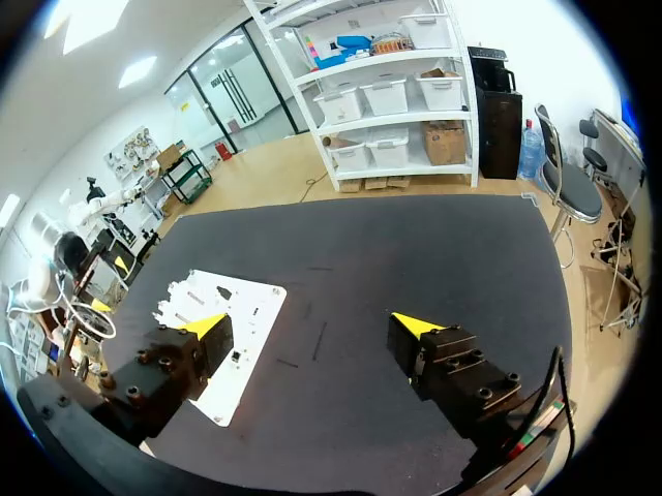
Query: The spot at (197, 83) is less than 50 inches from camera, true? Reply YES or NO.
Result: NO
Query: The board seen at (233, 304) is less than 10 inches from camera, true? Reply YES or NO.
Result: NO
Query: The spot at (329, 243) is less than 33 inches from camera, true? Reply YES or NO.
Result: YES
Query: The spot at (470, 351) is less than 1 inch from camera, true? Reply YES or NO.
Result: NO
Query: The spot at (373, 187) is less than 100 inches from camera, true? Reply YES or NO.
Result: YES
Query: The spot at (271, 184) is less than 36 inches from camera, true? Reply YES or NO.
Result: NO
